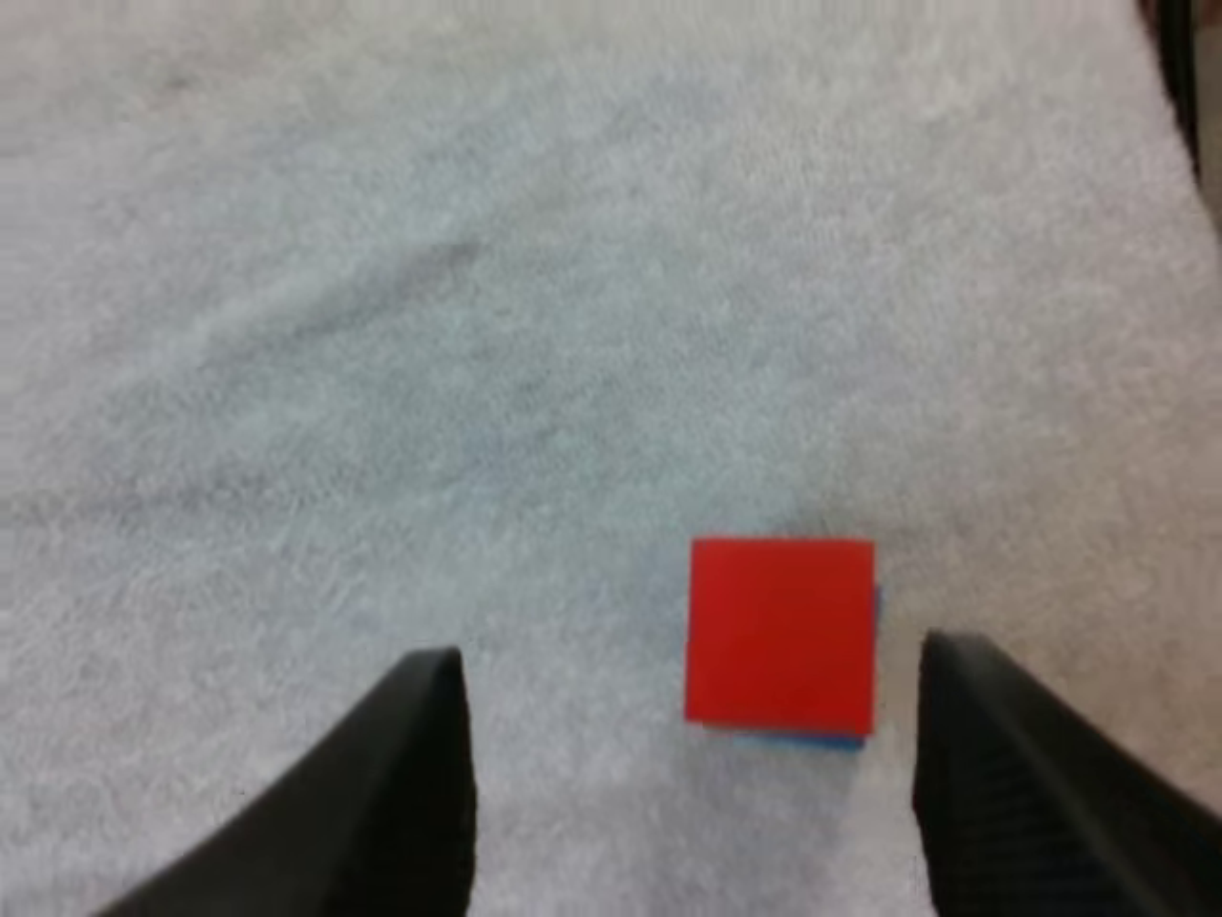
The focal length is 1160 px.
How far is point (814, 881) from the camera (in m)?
0.301
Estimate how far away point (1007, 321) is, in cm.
32.5
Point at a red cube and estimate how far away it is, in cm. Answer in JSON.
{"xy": [781, 635], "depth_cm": 24.2}
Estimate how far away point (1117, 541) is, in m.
0.307
